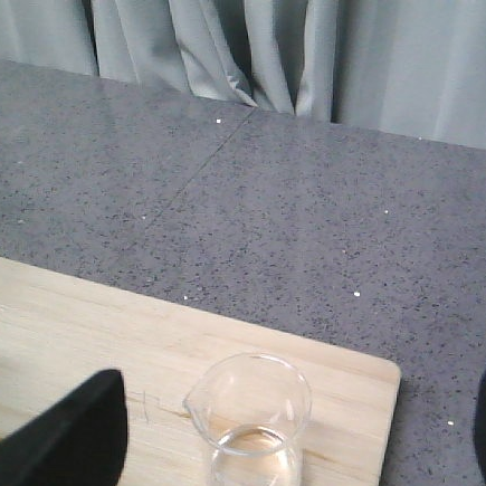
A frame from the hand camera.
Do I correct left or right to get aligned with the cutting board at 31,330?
Left.
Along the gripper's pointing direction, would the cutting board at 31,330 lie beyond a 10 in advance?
No.
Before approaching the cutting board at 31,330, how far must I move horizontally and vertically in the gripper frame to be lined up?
6.3 in left, 3.3 in down.
